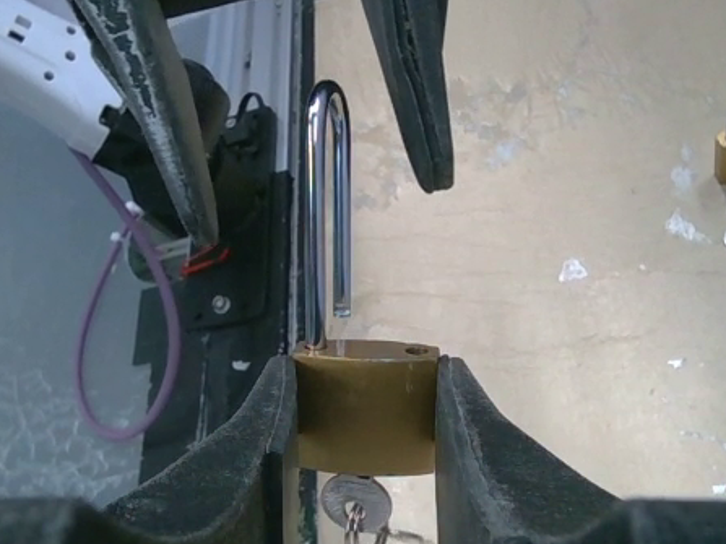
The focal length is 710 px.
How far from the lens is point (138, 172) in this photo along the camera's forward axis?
459 millimetres

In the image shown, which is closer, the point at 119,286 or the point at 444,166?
the point at 444,166

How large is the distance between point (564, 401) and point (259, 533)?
363mm

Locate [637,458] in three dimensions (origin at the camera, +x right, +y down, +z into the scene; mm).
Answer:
(150, 102, 378)

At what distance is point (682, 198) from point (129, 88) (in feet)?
1.253

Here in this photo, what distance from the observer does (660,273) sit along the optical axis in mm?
420

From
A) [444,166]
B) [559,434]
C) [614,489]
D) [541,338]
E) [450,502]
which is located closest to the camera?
[450,502]

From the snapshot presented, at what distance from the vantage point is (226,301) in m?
0.527

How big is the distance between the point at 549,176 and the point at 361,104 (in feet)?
0.584

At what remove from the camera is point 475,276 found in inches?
18.46

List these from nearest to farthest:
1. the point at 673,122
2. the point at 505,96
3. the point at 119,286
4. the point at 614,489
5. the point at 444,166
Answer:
the point at 444,166
the point at 614,489
the point at 673,122
the point at 505,96
the point at 119,286

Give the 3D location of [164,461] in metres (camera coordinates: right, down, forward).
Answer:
(-0.137, 0.132, 0.488)

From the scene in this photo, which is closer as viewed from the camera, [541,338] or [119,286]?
[541,338]

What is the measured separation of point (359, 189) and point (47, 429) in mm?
304

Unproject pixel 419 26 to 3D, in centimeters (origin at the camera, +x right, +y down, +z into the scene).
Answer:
(1.2, -5.0, 14.5)

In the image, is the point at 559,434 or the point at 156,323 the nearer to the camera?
the point at 559,434

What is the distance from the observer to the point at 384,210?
0.525 meters

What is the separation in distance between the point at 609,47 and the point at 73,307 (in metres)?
0.470

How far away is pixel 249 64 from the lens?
657 mm

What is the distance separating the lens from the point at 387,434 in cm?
14.2

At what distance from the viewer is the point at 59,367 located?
57.1 centimetres

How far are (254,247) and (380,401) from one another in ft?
1.350

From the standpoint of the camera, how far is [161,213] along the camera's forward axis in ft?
1.655
